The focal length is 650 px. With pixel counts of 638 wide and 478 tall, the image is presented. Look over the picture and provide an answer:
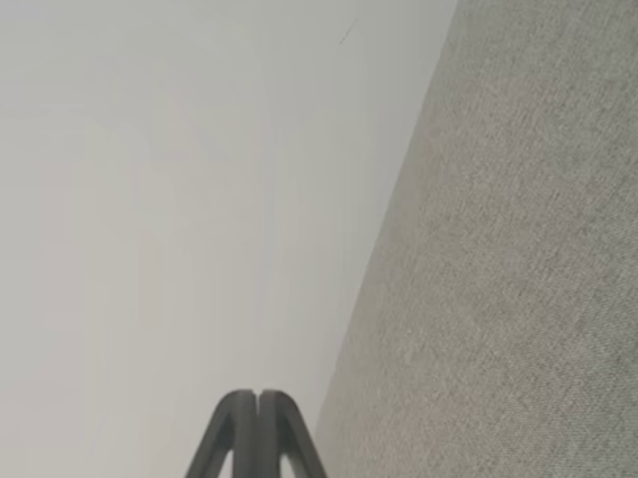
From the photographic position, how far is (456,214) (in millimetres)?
295

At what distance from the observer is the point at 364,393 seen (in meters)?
0.38

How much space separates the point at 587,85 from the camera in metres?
0.22

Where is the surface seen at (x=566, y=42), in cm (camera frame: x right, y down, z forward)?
(8.3, -6.5, 23.3)

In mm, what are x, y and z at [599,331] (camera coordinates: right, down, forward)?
(79, 27, 190)

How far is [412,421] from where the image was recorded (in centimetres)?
29.9

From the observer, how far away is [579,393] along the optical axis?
193 millimetres

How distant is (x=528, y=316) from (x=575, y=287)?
24 mm

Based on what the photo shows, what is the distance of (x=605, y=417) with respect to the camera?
18.2 centimetres

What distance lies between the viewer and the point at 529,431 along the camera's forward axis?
21.2 cm

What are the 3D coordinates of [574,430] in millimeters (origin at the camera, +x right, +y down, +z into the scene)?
(74, 56, 193)

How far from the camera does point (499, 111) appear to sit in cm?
27.3

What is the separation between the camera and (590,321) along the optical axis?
0.19 metres

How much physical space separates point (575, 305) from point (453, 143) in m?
0.13
